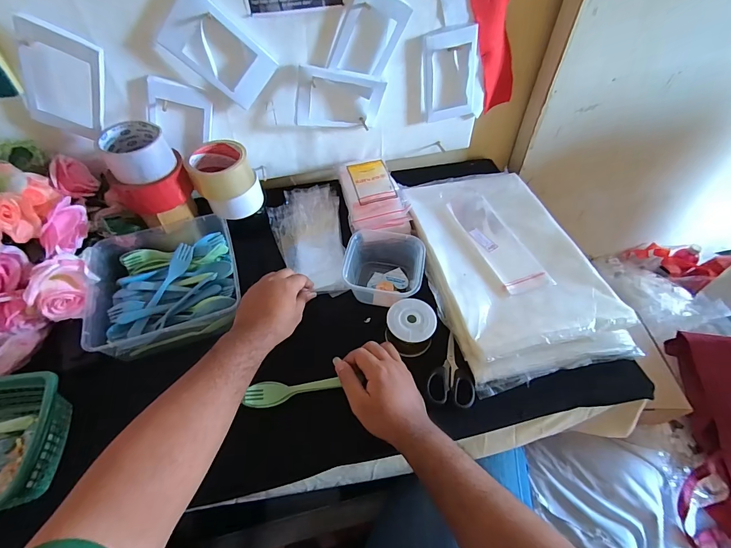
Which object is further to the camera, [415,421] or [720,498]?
[720,498]

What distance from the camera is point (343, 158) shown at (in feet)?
2.29

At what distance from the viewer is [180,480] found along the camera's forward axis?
31.5cm

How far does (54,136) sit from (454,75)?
0.65m

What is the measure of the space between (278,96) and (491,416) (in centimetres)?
57.5

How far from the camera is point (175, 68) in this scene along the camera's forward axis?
1.710 ft

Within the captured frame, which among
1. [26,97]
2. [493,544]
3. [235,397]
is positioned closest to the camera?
[493,544]

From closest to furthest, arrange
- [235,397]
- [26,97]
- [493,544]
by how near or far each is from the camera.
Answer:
[493,544] < [235,397] < [26,97]

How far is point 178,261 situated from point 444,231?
0.43m

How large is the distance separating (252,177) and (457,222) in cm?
35.3

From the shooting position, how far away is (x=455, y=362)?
0.50m

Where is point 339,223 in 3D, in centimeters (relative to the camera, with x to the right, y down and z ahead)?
(-4.8, -9.3, 65.5)

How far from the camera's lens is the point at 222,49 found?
51.7 centimetres

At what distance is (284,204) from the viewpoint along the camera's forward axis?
0.66 meters

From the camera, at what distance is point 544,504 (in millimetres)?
801

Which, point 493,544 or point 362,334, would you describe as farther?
point 362,334

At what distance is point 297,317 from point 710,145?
131.2 cm

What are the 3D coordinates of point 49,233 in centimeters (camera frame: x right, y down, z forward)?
(-43.0, -5.5, 48.6)

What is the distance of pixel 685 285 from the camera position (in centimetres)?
112.6

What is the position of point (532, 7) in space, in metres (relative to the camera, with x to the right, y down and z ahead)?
(0.303, -0.483, 0.647)

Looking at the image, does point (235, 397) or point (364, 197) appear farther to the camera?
point (364, 197)

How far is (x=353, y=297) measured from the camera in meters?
0.56

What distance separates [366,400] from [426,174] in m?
0.56
